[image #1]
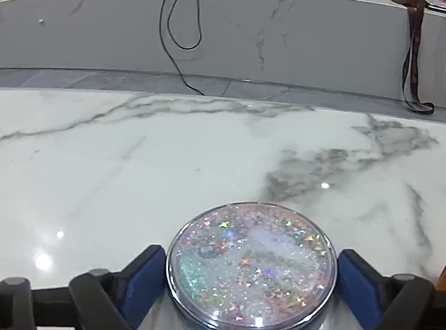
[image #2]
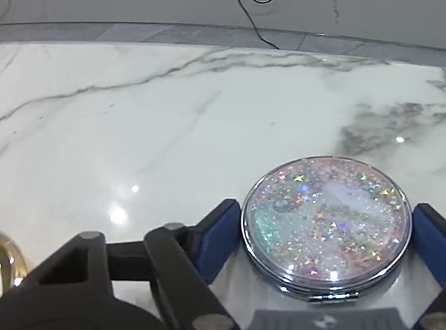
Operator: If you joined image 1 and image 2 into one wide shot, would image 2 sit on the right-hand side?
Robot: no
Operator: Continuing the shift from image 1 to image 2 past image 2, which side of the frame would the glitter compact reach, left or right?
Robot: right
